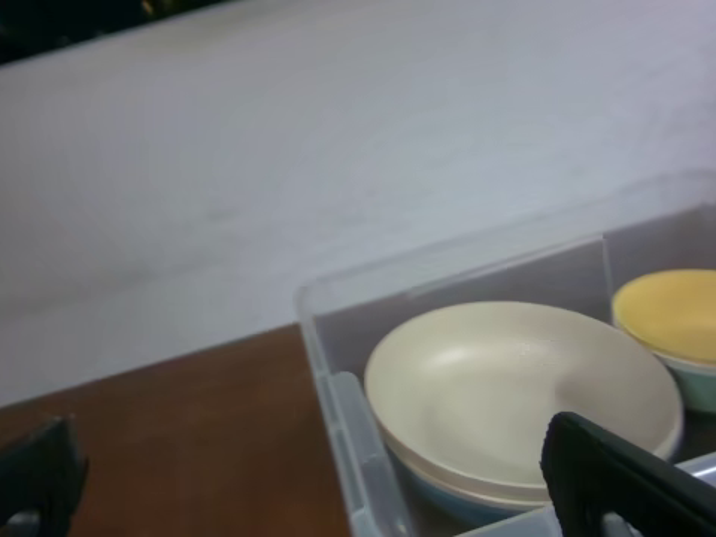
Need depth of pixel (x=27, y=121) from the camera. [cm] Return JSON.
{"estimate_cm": 49.3}
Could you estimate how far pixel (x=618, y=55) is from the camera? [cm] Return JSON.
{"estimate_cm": 59.2}
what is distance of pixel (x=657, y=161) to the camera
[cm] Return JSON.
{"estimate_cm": 65.6}
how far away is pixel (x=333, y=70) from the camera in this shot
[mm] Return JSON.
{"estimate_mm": 535}
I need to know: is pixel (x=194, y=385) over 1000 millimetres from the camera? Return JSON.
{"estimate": false}
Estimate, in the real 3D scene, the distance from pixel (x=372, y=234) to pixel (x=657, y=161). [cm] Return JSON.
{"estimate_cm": 38.3}
